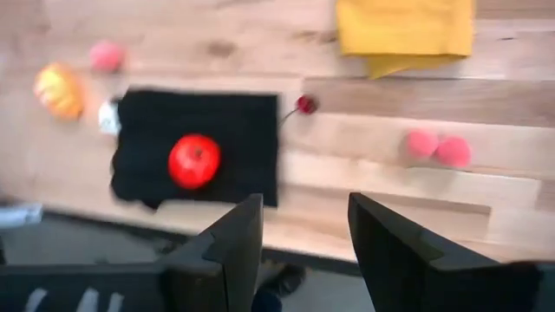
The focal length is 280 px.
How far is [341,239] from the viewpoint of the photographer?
0.352 meters

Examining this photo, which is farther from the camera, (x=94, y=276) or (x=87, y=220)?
(x=87, y=220)

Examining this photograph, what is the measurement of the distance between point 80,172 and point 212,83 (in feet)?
0.879

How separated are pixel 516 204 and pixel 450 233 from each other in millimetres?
72

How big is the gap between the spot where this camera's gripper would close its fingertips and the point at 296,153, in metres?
0.233

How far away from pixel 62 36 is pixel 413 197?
19.73 inches

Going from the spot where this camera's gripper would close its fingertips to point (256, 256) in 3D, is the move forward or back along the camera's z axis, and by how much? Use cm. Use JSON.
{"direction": "back", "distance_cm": 2.0}

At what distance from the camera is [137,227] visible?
1.399 feet

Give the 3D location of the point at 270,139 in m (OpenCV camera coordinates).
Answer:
(-0.015, -0.020, 0.328)

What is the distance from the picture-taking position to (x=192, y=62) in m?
0.347

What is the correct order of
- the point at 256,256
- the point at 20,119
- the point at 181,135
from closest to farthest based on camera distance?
the point at 256,256, the point at 181,135, the point at 20,119

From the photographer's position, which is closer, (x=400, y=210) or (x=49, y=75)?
(x=400, y=210)

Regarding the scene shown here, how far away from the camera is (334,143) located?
0.328m

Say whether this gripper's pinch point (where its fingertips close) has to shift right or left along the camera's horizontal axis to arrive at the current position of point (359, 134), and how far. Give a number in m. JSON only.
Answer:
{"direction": "right", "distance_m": 0.076}

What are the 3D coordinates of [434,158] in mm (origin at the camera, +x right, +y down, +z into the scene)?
(163, 1, 304)

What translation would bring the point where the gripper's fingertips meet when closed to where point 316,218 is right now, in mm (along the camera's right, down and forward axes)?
(31, 59, 244)

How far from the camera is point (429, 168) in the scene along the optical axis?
311mm

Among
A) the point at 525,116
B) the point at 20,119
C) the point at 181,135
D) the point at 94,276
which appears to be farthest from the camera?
the point at 20,119

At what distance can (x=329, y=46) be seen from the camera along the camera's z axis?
306 mm

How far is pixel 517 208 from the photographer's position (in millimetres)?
299

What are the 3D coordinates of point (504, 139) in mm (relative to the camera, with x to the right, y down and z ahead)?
(228, -19, 288)

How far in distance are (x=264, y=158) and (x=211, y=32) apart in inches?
6.36

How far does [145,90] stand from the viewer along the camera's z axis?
14.44 inches

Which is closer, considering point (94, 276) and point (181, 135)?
point (94, 276)

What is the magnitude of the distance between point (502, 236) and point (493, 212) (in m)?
0.029

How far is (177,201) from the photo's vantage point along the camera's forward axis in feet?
1.224

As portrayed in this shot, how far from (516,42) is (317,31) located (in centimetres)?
19.1
